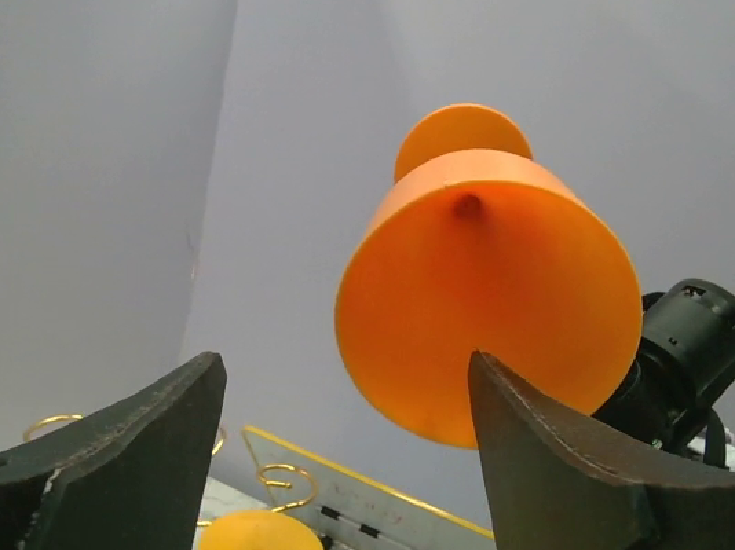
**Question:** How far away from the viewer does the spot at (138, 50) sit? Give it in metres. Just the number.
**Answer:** 0.735

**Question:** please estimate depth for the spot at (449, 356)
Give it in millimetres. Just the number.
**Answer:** 177

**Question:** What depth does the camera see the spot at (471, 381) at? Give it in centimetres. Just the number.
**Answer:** 14.9

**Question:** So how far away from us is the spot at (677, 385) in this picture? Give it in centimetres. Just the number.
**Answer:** 31.1

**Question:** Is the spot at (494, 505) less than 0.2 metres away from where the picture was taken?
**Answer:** yes

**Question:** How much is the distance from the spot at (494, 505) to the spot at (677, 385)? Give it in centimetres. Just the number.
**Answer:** 24.5

